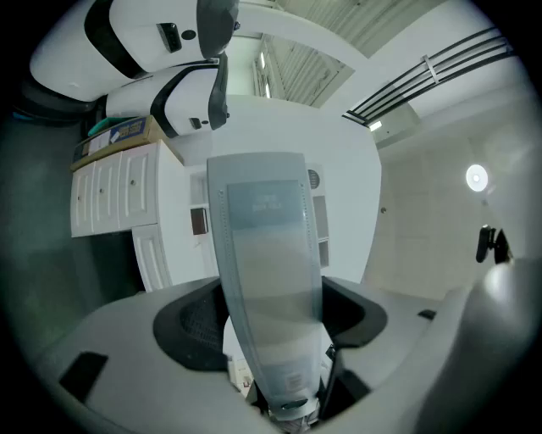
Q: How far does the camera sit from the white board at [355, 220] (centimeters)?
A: 157.7
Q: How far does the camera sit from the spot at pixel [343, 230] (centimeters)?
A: 148.9
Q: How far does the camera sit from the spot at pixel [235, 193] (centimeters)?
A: 8.4
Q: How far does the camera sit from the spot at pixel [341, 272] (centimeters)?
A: 149.3
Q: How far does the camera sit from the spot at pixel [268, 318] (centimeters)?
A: 8.0
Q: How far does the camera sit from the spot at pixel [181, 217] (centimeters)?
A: 69.6
